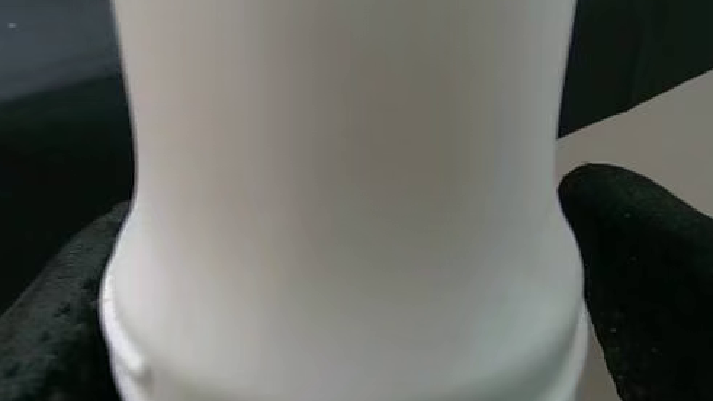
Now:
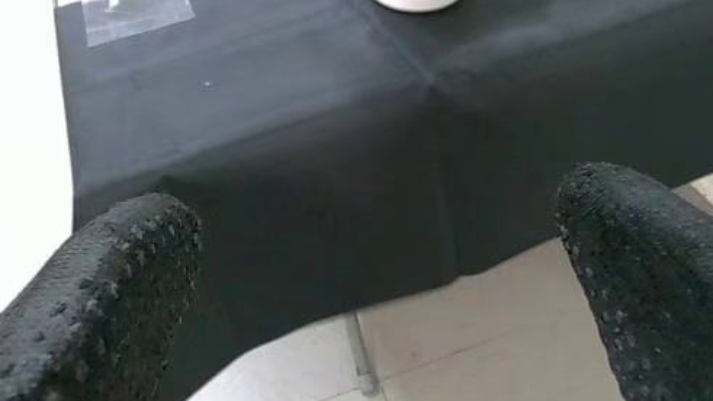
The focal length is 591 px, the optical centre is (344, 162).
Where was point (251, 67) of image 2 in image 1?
[71, 11]
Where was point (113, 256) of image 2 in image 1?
on the gripper
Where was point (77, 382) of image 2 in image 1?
on the gripper
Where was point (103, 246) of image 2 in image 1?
on the gripper
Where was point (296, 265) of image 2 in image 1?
hidden
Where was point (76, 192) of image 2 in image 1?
out of view
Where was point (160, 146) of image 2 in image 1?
out of view
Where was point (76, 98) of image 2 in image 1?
out of view
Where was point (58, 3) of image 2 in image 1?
out of view
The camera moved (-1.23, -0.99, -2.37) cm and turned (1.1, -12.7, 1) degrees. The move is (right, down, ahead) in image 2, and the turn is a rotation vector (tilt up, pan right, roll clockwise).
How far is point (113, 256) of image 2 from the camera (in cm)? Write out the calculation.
Match in image 1: it moves with the camera, so can't triangulate
Depth by eye ≈ 7.3 cm
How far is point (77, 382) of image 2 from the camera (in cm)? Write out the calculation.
Match in image 1: it moves with the camera, so can't triangulate
Depth by eye ≈ 6.1 cm
